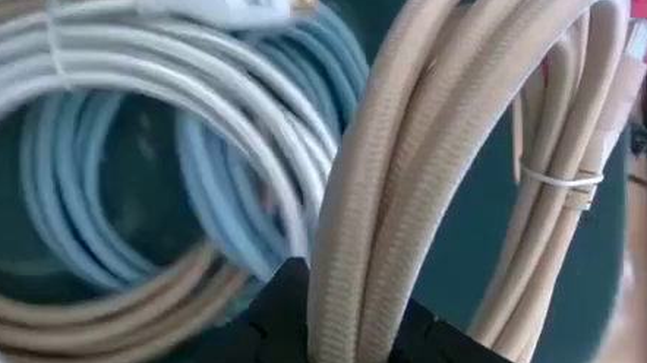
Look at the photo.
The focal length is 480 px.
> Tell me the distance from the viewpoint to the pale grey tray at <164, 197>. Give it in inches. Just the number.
no pale grey tray visible
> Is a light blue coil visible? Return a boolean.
true
